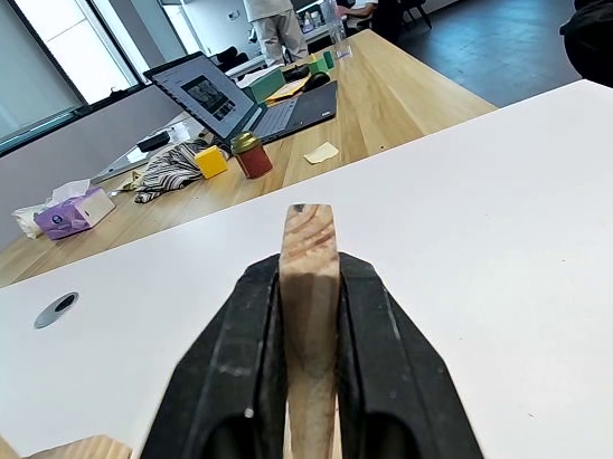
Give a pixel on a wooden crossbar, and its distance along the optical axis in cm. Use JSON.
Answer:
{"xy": [309, 298], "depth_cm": 7.4}

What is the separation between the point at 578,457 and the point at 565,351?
0.052m

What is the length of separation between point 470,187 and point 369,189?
0.105 meters

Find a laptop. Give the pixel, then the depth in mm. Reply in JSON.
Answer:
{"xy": [233, 97], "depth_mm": 1038}

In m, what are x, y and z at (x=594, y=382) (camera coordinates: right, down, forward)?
(0.134, 0.071, 0.154)

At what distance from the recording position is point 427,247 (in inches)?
10.81

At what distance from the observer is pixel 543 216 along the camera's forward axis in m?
0.257

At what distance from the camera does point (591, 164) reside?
0.287 metres

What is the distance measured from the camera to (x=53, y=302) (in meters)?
0.438

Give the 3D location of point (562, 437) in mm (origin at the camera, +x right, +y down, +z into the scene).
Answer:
(110, 89, 140)

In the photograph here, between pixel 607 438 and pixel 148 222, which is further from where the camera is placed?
pixel 148 222

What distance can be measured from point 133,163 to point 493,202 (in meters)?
1.138

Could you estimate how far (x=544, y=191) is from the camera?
28.1cm

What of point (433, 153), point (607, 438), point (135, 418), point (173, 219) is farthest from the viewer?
point (173, 219)

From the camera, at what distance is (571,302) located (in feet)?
0.627

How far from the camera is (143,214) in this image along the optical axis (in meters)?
0.667

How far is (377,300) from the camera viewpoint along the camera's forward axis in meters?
0.069

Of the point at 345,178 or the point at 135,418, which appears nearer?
the point at 135,418
